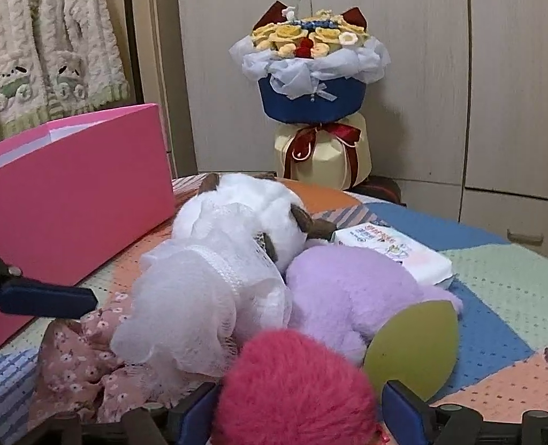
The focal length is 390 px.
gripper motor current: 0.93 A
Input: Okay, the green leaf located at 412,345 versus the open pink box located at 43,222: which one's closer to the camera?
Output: The green leaf
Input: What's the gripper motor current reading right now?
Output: 0.93 A
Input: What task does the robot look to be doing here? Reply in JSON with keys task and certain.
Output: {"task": "picking up soft items, possibly to put in the pink box", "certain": false}
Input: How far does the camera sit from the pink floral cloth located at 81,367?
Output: 6.6 inches
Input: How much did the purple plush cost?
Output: Can't tell from the photo.
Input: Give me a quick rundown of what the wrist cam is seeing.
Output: A pile of soft items, including white, purple and fuzzy pink ones plus a white mesh puff, sits on a multicolored patterned cover. A pink box is on the left. Behind them are a bouquet in a blue wrap and some pale cabinet doors.
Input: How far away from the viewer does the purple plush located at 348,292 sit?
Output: 7.6 inches
